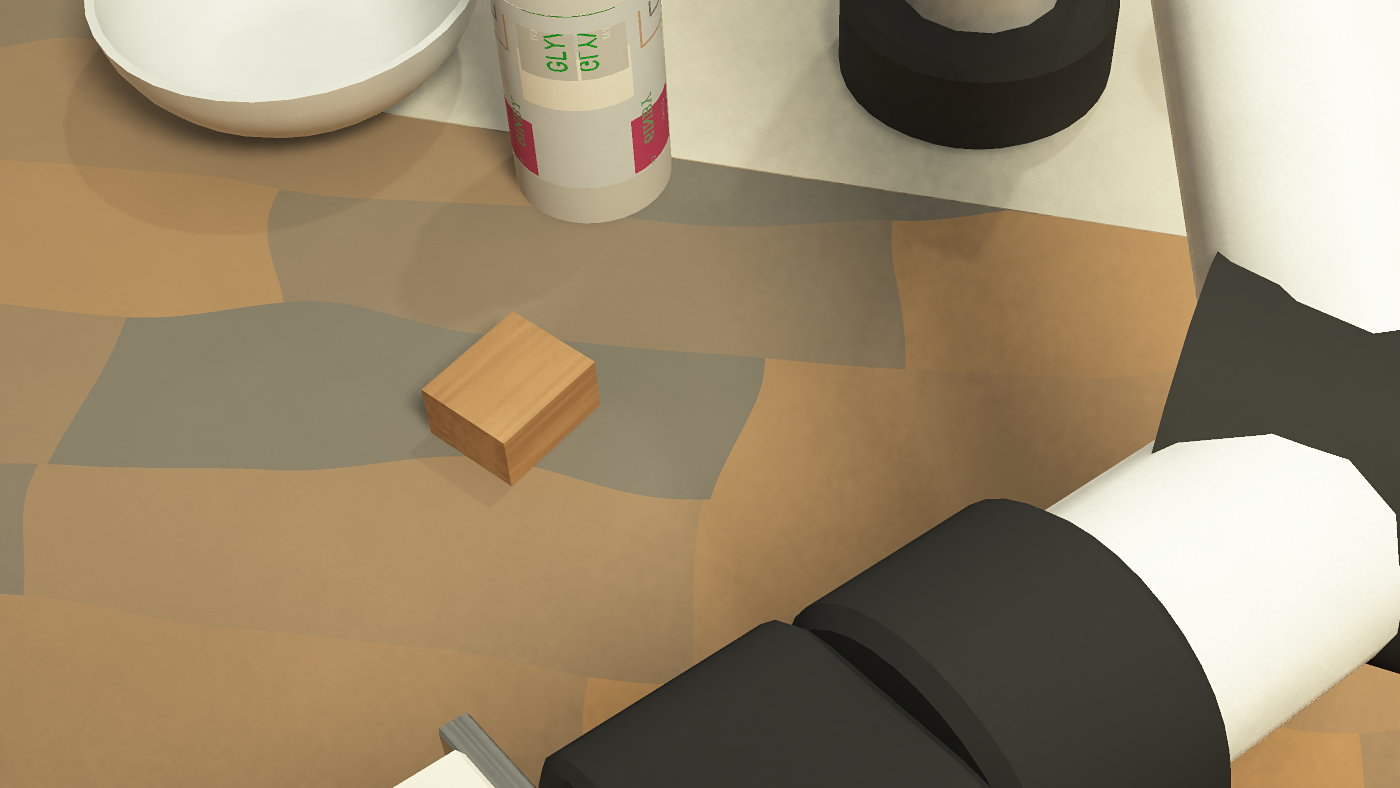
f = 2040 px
Operator: Looking at this photo, is the spot at 1386,31 or the spot at 1032,494 farther from where the picture was taken? Return JSON.
Robot: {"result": "spot at 1032,494"}
Operator: Looking at this photo, is the block seen at 511,397 or the spot at 1149,41 farther from where the picture was taken? Return JSON.
Robot: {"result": "spot at 1149,41"}
Operator: Quick one: depth of the spot at 235,106 in cm? Return JSON.
Robot: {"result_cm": 61.1}
Operator: How long would a straight line from the spot at 1386,31 to the block seen at 511,397 be in cm? Return JSON.
Robot: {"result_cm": 27.5}
Operator: Checking: how far is the spot at 975,26 from my camera right now in cm? Return JSON.
Robot: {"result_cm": 62.3}
Operator: How much distance separates the camera from the spot at 173,251 in cm? Return JSON.
Robot: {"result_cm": 62.8}
Operator: What's the distance to the spot at 1176,213 from the camera position in cm? Return JSON.
Robot: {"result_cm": 62.0}
